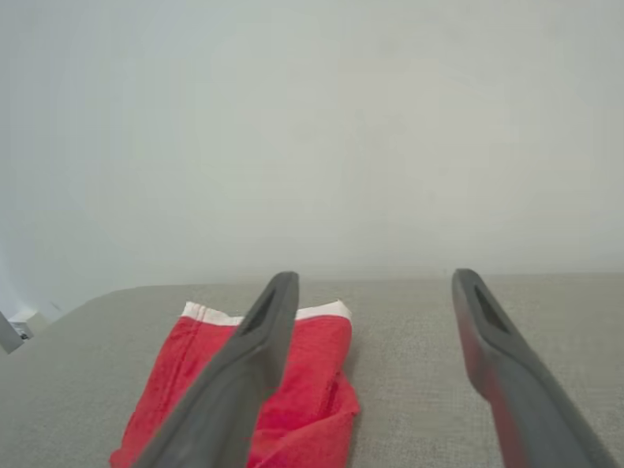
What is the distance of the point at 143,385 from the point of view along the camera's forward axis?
1.284 ft

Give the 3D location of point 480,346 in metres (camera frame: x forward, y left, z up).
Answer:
(0.076, -0.036, -0.024)

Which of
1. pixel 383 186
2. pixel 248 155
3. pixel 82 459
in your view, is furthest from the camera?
pixel 248 155

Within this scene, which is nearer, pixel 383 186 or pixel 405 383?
pixel 405 383

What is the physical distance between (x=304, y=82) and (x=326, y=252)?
27.0 cm

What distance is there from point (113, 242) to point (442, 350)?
0.797 meters

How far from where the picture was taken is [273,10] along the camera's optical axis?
21.72 inches

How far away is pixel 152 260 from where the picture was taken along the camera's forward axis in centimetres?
88.0

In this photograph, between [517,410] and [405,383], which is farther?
[405,383]

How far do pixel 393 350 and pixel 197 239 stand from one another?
55.7cm

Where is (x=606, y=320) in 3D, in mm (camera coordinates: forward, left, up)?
(284, -253, -73)

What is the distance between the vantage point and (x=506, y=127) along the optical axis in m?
0.473

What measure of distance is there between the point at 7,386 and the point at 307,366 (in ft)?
1.356

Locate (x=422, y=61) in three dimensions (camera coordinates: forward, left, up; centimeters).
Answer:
(49.0, -14.0, 22.1)

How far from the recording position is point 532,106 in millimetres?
451

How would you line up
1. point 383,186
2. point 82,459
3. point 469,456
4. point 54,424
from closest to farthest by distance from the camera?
point 469,456 → point 82,459 → point 54,424 → point 383,186

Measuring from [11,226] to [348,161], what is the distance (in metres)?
0.886

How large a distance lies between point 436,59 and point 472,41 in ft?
0.156

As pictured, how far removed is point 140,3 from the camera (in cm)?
63.5

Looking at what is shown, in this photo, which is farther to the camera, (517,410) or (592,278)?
(592,278)

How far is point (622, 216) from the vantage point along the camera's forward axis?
447mm

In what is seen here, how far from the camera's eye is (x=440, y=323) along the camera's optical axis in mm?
345

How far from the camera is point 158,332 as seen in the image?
485mm
